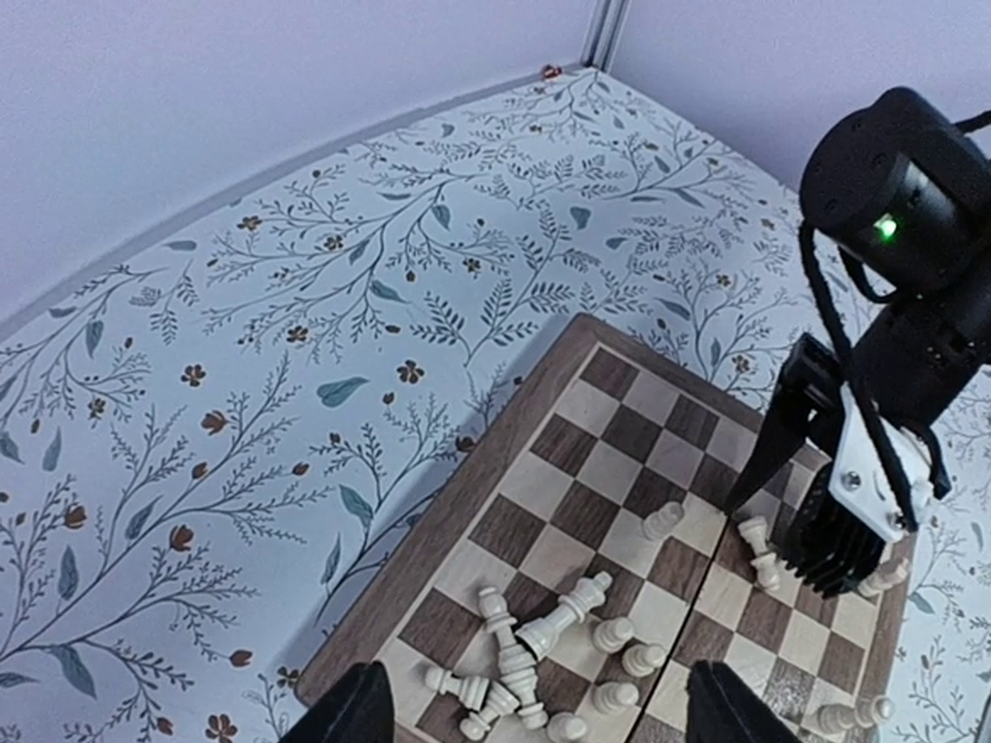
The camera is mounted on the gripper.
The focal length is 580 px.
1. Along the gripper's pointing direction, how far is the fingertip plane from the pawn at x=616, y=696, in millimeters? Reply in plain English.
95 mm in the pointing direction.
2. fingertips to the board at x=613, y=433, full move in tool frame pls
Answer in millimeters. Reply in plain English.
Move the gripper 42 mm right, 74 mm down and 229 mm forward.
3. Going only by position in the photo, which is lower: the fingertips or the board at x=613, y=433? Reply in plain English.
In the photo, the fingertips appear lower than the board at x=613, y=433.
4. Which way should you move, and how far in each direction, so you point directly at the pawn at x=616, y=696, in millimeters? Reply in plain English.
Correction is 35 mm right and 138 mm down.
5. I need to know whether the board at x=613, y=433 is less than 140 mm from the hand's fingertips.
no
